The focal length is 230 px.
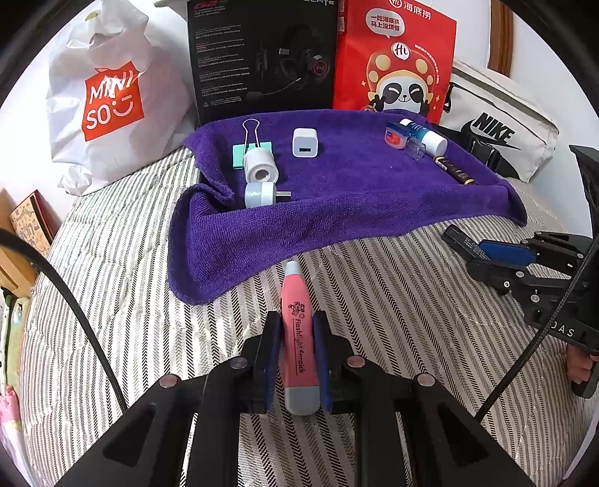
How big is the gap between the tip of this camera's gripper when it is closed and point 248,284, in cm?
3.7

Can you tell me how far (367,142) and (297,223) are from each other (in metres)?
0.215

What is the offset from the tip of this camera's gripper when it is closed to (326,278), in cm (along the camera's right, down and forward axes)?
(2.0, -2.3, 1.5)

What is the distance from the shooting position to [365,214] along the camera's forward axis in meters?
0.145

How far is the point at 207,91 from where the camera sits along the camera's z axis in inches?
9.48

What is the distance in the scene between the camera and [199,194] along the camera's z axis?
0.135 metres

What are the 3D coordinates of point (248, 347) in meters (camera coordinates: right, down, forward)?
(-0.020, 0.037, 0.090)

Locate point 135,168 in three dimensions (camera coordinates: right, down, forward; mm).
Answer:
(-221, -127, 243)

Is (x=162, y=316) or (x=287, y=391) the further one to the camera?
(x=162, y=316)

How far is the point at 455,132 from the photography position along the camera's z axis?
1.040 feet

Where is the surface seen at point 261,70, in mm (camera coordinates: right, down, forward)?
(-47, -263, 238)

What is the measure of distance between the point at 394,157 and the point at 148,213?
28.7 cm

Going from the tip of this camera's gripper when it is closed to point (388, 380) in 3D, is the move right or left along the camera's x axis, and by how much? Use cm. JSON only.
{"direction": "right", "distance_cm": 3.2}

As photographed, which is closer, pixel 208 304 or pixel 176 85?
pixel 208 304

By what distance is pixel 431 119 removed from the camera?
1.072 ft

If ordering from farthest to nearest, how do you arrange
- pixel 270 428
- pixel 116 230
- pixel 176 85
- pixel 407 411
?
pixel 176 85
pixel 116 230
pixel 270 428
pixel 407 411

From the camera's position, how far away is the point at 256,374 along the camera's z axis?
0.243ft

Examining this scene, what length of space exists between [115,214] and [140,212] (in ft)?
0.135

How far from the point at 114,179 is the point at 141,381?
0.280 meters

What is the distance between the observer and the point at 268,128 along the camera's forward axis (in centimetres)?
25.9

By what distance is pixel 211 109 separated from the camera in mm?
263

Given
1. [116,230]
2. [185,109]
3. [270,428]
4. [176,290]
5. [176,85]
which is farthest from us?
[185,109]

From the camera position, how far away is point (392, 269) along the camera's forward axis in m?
0.151

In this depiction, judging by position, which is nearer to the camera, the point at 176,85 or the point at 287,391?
the point at 287,391

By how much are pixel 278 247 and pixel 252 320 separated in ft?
0.160

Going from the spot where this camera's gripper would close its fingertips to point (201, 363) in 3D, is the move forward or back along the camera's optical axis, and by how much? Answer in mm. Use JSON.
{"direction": "back", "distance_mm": 20}

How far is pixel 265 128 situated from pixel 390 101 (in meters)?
0.216
